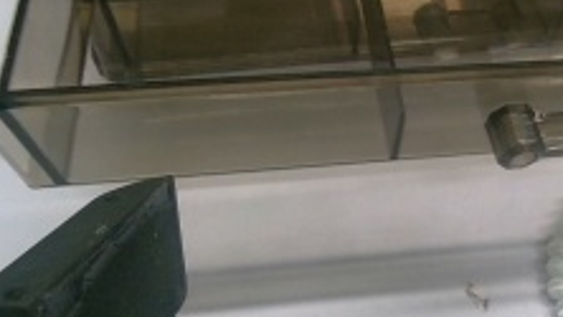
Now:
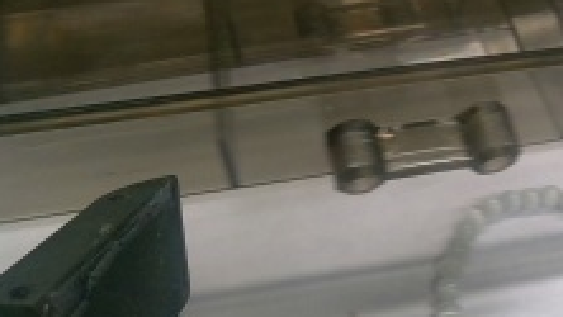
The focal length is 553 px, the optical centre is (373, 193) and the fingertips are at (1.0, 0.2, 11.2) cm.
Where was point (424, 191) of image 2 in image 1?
[528, 181]
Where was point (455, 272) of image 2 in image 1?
out of view
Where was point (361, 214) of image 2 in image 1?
[474, 198]
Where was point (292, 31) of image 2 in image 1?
[413, 32]
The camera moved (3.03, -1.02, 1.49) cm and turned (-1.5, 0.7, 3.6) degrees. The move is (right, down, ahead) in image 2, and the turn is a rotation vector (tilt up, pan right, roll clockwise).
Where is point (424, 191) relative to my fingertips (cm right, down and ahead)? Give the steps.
In image 1: (528, 181)
Lens distortion: small
Corrected for the turn = (528, 181) rotated by (1.5, -0.7, -3.6) degrees = (519, 157)
Parallax in x = 519 - 424 = 95 px
Pixels from centre = 519 - 373 = 146 px
Depth = (focal length × move right - pixels from centre × move ahead) / parallax = (553 × 3.03 - 146 × 1.49) / 95 = (1675.59 - 217.54) / 95 = 1458.05 / 95 = 15.3 cm
Right of the camera = (x - centre x) × depth / focal length = (424 - 373) × 15.3 / 553 = 1.4 cm
Down from the camera = (y - centre y) × depth / focal length = (191 - 193) × 15.3 / 553 = -0.1 cm
From the fingertips = (right, down, depth) - fingertips = (1.4, -0.1, 15.3) - (1.0, 0.2, 11.2) = (0.4, -0.3, 4.1) cm
Is that point where the fingertips would close? no
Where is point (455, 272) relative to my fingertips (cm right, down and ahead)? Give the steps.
In image 1: out of view, so can't triangulate
Estimated depth ≈ 13.7 cm
Right of the camera = (x - centre x) × depth / focal length = (455 - 373) × 13.7 / 553 = 2.0 cm
Down from the camera = (y - centre y) × depth / focal length = (272 - 193) × 13.7 / 553 = 2.0 cm
From the fingertips = (right, down, depth) - fingertips = (2.0, 2.0, 13.7) - (1.0, 0.2, 11.2) = (1.0, 1.8, 2.5) cm
Is that point where the fingertips would close? no
